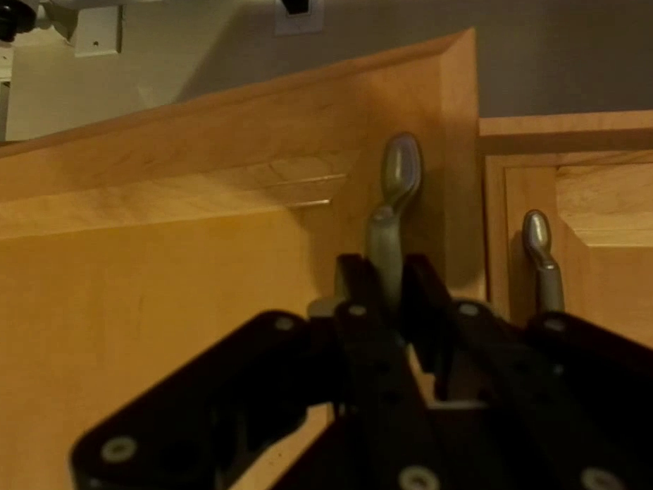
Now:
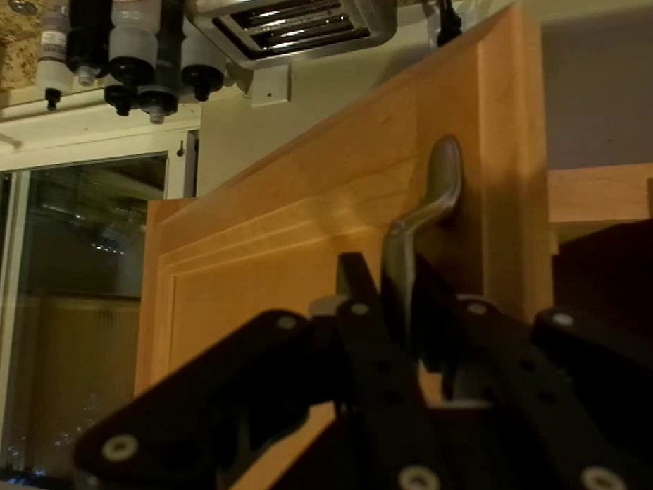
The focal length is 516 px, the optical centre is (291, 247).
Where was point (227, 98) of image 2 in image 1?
[45, 43]
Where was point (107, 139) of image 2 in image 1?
out of view
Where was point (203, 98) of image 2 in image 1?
[8, 38]
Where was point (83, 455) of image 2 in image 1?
on the gripper
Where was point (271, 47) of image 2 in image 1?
out of view
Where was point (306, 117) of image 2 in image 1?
[138, 72]
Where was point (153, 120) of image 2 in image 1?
out of view
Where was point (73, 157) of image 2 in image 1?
out of view
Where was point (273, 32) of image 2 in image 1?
out of view
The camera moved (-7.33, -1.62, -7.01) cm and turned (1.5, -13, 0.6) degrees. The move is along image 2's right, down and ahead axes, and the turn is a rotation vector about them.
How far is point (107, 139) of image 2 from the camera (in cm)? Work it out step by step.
Same point in image 1: out of view, so can't triangulate
Estimated depth ≈ 109.9 cm
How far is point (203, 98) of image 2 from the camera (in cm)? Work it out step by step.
Same point in image 1: (8, 38)
Lens distortion: small
With the camera's turn undone = (8, 38) rotated by (-1.5, 13, -0.6) degrees = (146, 73)
Disparity in x = 146 - 203 = -57 px
Pixels from centre = 146 - 291 = -145 px
Depth = (focal length × move right - pixels from centre × move ahead) / disparity = (516 × (-7.33) - (-145) × (-7.01)) / (-57) = (-3782.28 - 1016.45) / (-57) = -4798.73 / (-57) = 84.2 cm
